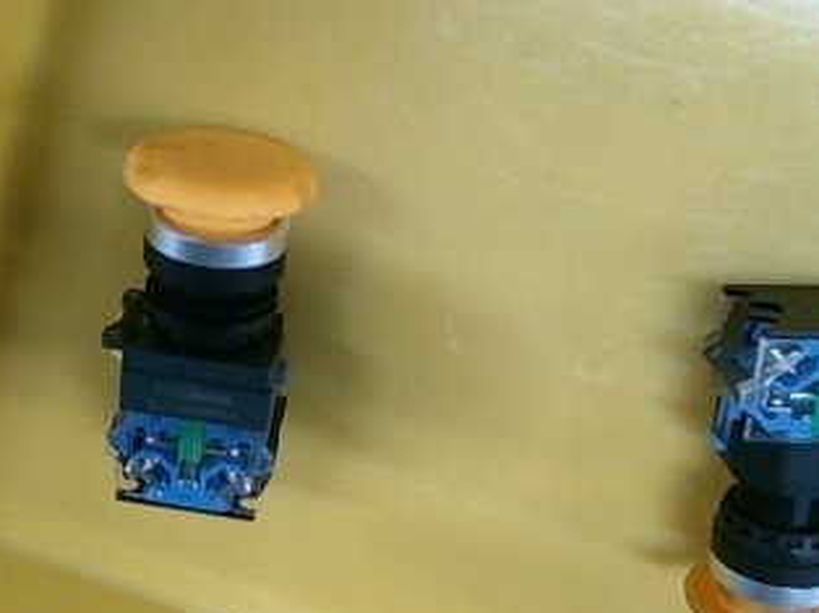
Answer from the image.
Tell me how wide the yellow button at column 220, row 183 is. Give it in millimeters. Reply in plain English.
The yellow button at column 220, row 183 measures 23 mm across.
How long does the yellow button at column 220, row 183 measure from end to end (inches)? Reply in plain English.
Measured end to end, the yellow button at column 220, row 183 is approximately 1.5 in.
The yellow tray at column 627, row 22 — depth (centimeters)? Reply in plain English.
The camera is separated from the yellow tray at column 627, row 22 by 19.5 cm.
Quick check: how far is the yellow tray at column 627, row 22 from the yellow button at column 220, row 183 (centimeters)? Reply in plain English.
The direct distance between the yellow tray at column 627, row 22 and the yellow button at column 220, row 183 works out to 8.5 cm.
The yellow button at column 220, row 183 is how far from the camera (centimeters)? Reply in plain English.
In this image, the depth of the yellow button at column 220, row 183 is roughly 19.2 cm.
